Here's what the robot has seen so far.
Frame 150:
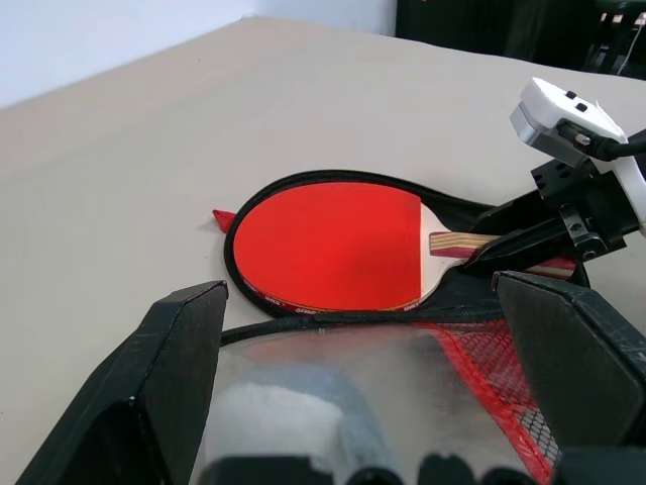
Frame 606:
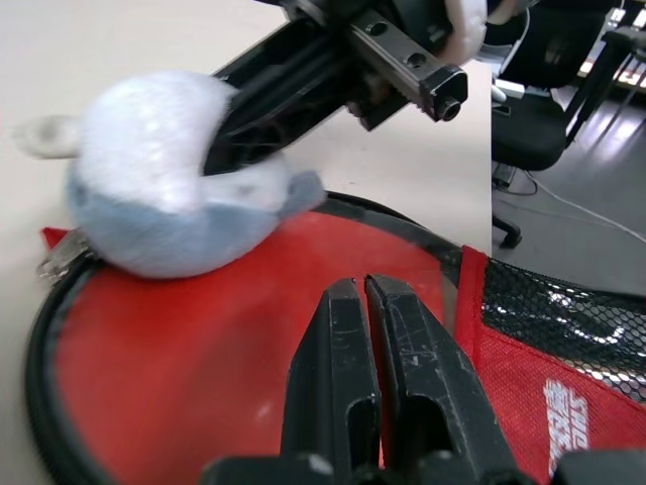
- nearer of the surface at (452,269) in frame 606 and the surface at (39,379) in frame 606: The surface at (39,379) in frame 606.
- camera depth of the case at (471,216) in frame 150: 32 cm.
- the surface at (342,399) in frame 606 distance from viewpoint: 6 cm.
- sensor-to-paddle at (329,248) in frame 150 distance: 30 cm.
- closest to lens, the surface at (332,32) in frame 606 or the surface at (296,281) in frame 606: The surface at (332,32) in frame 606.
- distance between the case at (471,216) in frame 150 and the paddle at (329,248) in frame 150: 12 cm.
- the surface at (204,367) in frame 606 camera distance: 14 cm.
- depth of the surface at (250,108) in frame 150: 48 cm.
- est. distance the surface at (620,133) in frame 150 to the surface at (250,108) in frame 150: 39 cm.
